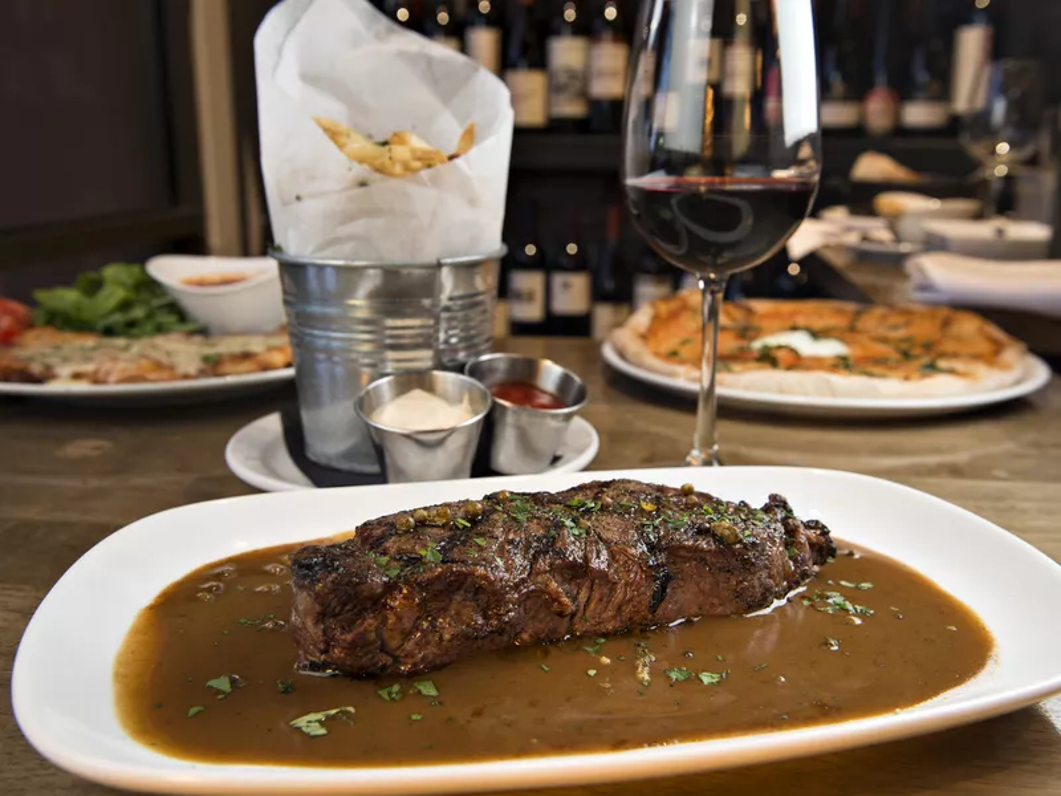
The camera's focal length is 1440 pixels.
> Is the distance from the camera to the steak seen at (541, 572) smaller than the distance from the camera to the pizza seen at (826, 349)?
yes
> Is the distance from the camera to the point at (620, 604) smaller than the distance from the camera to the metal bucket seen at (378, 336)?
yes
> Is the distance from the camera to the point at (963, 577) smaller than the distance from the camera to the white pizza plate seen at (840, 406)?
yes
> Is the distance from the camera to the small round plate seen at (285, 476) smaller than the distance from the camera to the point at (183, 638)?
no
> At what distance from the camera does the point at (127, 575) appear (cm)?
Seen from the camera, the point at (127, 575) lies at a depth of 60.2 cm.
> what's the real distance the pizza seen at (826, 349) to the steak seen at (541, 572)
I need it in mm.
The real-world distance between the pizza seen at (826, 349) and the steak seen at (541, 572) is approximately 483 mm.
